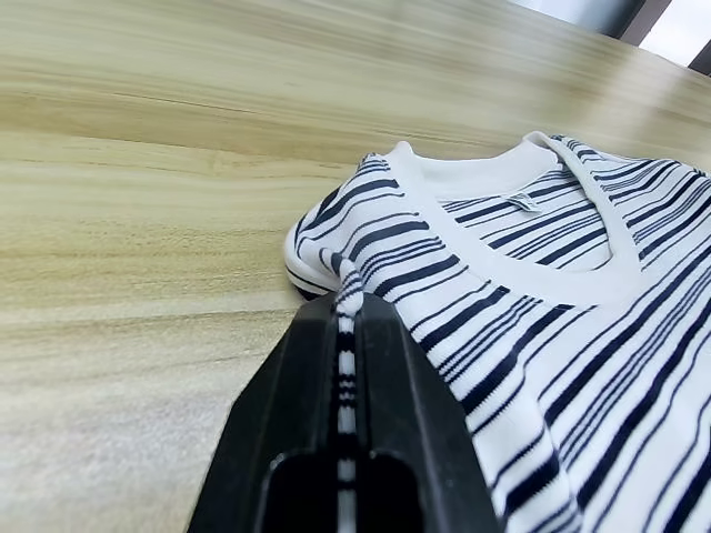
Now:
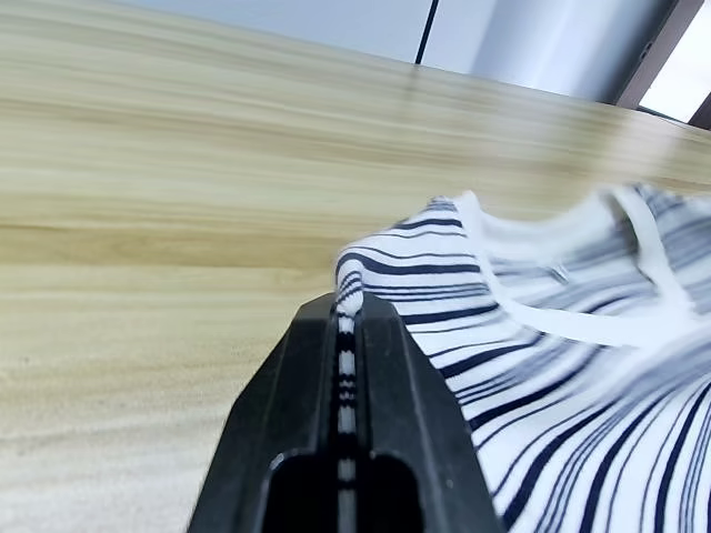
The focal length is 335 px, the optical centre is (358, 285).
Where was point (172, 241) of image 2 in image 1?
[66, 106]
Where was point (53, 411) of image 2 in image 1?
out of view
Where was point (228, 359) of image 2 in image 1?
[127, 252]
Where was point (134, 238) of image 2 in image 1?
[15, 99]
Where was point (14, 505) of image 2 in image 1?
out of view
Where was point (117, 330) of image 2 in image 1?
out of view
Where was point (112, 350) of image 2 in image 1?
out of view
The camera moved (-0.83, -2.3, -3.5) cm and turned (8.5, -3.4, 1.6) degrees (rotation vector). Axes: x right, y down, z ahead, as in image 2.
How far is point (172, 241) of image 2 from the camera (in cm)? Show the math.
Same point in image 1: (66, 106)
Lens distortion: small
Corrected for the turn = (66, 106) rotated by (-8.5, 3.4, -1.6) degrees = (112, 179)
Shift in y = 179 - 241 = -62 px
Pixels from centre = 179 - 285 = -106 px
Depth = (focal length * move down - pixels from centre * move ahead) / shift = (335 * (-2.3) - (-106) * (-3.5)) / (-62) = (-770.5 - 371) / (-62) = -1141.5 / (-62) = 18.4 cm
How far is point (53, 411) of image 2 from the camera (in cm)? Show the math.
Same point in image 1: out of view, so can't triangulate
Depth ~ 11.2 cm
